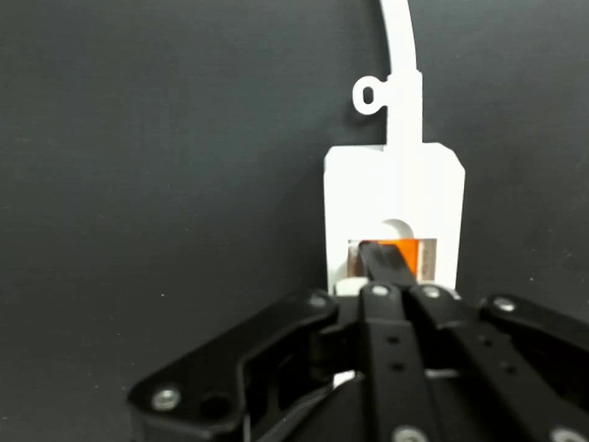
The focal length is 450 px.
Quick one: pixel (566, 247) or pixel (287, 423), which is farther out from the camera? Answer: pixel (566, 247)
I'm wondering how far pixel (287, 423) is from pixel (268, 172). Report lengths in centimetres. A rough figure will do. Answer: 12
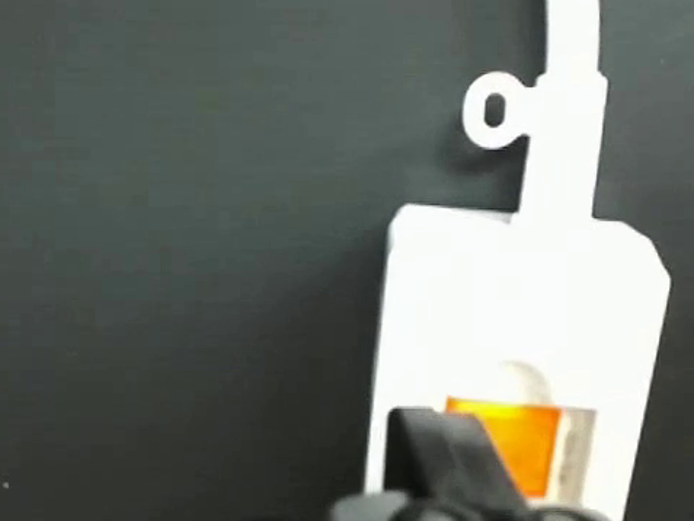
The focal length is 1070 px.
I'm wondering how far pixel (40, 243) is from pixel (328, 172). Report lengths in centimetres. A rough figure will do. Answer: 7
